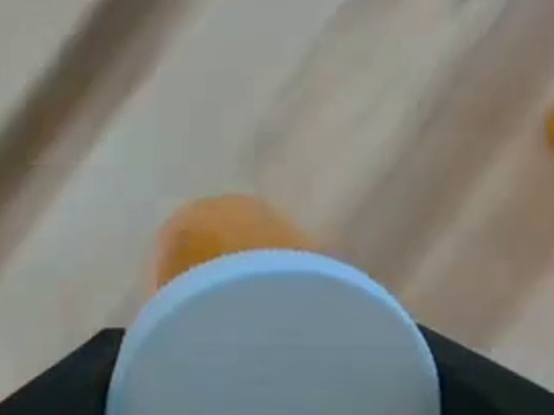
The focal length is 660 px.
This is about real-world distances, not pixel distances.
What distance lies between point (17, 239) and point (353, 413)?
0.184 meters

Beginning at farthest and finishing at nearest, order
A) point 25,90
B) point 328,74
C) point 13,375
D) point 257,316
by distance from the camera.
point 328,74 → point 13,375 → point 25,90 → point 257,316

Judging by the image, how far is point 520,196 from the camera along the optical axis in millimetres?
278

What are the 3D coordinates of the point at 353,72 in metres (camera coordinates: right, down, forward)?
(0.028, -0.052, 0.264)

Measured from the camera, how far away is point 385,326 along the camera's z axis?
83 mm

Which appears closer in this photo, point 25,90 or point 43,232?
point 25,90

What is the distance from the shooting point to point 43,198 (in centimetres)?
23.7

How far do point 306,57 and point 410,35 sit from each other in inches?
1.68

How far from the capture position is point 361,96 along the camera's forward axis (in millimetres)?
264

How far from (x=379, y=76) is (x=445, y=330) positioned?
10.4cm

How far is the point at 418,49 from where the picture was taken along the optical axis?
0.885 feet

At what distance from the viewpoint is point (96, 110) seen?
0.242 metres

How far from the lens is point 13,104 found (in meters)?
0.194

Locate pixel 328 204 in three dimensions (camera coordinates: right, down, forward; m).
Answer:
(0.019, -0.001, 0.261)

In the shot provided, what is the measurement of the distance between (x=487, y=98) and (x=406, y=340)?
211 millimetres

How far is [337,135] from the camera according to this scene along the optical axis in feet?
0.859

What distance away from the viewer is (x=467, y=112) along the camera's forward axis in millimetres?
274

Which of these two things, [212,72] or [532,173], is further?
[532,173]

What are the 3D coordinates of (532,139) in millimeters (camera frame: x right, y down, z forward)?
(101, -27, 280)

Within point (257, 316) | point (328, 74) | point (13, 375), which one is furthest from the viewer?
point (328, 74)

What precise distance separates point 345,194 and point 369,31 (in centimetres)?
6.4

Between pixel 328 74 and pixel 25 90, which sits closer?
pixel 25 90

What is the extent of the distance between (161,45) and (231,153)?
4.8 centimetres
